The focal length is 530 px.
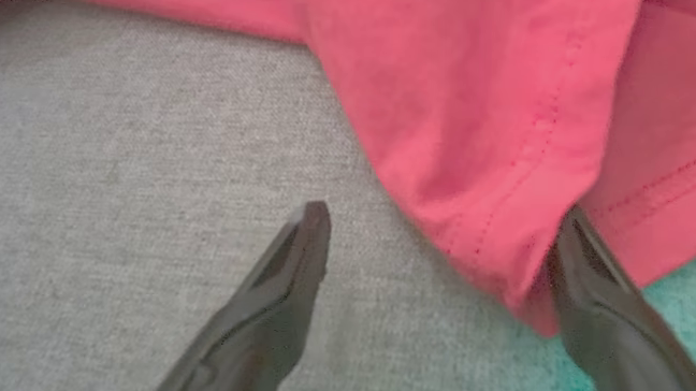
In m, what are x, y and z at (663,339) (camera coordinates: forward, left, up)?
(0.070, -0.044, -0.021)

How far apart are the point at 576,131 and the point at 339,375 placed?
0.067 m

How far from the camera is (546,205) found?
9.6 centimetres

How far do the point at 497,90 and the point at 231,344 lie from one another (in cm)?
7.6

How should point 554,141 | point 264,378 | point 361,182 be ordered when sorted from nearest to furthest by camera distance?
1. point 264,378
2. point 554,141
3. point 361,182

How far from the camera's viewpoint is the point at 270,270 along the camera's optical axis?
0.093 metres

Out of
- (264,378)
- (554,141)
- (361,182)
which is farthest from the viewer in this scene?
(361,182)

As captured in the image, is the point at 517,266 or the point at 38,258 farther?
the point at 38,258

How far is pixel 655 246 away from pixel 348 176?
6.8 cm

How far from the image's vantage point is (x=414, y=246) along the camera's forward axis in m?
0.112

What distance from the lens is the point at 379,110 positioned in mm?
116

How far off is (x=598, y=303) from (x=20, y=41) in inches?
7.97

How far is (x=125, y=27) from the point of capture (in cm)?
18.4

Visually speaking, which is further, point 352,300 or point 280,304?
point 352,300

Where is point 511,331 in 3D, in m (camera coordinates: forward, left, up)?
(0.098, -0.031, -0.026)

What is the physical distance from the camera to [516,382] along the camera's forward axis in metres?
0.093

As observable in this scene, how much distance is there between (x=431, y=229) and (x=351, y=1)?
57mm

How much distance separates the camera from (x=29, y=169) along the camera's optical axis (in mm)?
157

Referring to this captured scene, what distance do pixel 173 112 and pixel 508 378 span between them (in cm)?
11.2

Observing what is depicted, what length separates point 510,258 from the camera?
0.092 metres

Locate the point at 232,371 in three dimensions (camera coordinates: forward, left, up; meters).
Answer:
(0.077, 0.015, -0.024)

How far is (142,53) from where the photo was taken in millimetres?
173

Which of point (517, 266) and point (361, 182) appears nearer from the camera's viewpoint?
point (517, 266)
